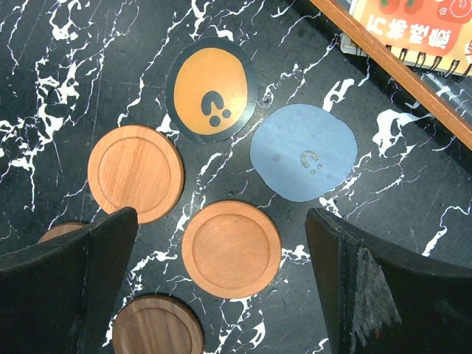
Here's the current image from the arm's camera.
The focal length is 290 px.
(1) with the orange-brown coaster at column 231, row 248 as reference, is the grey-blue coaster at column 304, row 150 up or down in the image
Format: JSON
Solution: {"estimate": "up"}
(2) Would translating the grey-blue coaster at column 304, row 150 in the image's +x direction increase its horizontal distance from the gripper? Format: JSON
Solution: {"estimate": true}
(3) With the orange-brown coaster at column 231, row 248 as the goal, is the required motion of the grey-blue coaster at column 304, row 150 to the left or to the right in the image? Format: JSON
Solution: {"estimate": "left"}
